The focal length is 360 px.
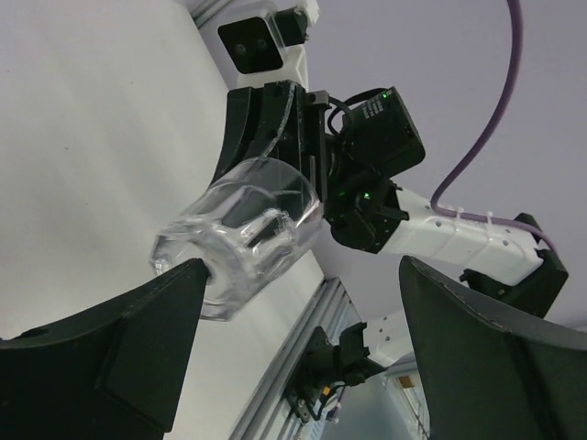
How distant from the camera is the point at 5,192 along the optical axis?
0.34 metres

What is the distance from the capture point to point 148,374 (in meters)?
0.10

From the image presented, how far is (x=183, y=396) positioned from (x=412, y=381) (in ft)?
2.49

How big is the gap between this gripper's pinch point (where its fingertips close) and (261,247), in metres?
0.02

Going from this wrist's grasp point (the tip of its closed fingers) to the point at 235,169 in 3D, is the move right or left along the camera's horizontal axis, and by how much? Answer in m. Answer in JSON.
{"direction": "left", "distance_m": 0.034}

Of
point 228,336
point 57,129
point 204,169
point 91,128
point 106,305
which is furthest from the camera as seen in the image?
point 204,169

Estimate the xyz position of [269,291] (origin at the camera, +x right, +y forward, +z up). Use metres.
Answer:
(-0.054, 0.670, -0.133)

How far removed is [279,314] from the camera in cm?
67.0

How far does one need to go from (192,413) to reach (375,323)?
0.32m

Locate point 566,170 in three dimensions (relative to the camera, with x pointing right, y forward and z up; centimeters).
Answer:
(53.9, 71.2, 10.2)

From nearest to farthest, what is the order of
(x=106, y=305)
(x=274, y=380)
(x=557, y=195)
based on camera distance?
(x=106, y=305)
(x=274, y=380)
(x=557, y=195)

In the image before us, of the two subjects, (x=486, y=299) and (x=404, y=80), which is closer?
(x=486, y=299)

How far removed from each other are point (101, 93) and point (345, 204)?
0.39 meters

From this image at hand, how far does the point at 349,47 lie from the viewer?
772mm

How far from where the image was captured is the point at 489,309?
88mm

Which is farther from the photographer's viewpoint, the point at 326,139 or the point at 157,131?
the point at 157,131

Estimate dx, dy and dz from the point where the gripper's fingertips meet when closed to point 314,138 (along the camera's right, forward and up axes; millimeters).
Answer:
(11, 112, 79)

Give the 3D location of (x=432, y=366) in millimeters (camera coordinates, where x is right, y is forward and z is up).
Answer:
(42, 111, -45)

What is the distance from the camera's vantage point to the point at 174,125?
609mm

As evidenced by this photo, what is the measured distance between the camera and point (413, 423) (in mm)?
1025

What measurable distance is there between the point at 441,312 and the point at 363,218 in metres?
0.26

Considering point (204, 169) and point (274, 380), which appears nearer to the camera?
point (274, 380)

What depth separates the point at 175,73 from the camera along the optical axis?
669 mm

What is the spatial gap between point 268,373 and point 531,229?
0.44 m

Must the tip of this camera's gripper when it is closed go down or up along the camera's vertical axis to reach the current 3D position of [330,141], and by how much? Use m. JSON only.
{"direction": "up", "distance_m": 0.089}

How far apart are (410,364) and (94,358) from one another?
1.00 meters

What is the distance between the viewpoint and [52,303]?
0.34 metres
